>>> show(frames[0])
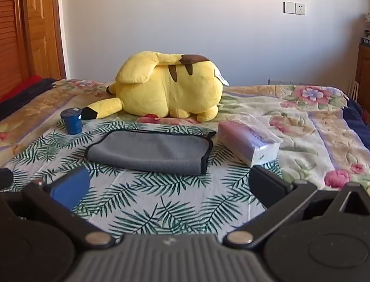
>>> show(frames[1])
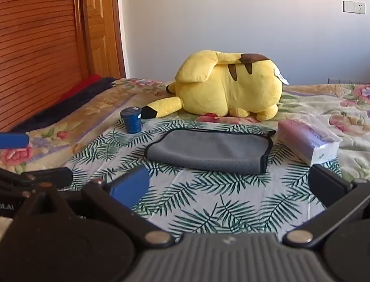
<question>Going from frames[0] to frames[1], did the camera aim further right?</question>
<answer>No</answer>
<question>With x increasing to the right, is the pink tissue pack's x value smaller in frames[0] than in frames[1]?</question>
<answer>Yes</answer>
